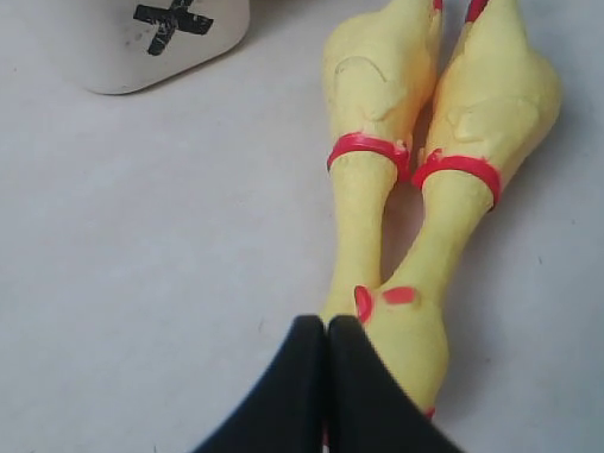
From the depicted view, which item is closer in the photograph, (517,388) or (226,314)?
(517,388)

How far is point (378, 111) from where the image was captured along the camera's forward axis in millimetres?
334

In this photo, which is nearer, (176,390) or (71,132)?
(176,390)

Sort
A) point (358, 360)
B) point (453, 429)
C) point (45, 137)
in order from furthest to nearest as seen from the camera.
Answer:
point (45, 137) > point (453, 429) > point (358, 360)

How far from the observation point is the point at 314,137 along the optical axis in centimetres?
42.6

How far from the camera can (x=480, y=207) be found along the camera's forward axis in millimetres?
326

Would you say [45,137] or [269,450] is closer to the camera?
[269,450]

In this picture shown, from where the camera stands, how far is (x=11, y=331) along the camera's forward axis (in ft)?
1.138

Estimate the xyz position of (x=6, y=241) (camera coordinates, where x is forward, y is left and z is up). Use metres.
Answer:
(0.382, 0.187, -0.009)

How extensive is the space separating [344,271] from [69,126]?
249mm

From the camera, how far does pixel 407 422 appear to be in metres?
0.079

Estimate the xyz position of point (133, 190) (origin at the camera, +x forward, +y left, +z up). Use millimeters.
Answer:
(402, 114, 24)

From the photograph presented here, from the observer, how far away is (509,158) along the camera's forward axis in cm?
33.1

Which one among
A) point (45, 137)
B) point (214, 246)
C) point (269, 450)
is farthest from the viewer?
point (45, 137)

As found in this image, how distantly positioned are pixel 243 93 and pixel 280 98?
3.0 centimetres

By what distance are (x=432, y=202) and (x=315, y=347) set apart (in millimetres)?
241

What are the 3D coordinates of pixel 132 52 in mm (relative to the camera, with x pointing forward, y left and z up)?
(420, 121, 124)

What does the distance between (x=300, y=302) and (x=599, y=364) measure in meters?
0.171

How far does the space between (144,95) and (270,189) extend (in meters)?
0.137

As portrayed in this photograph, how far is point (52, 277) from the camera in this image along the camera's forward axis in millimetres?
366

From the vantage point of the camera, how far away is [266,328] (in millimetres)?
342

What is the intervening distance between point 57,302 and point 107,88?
17.1 cm

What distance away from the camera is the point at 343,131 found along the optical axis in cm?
34.6
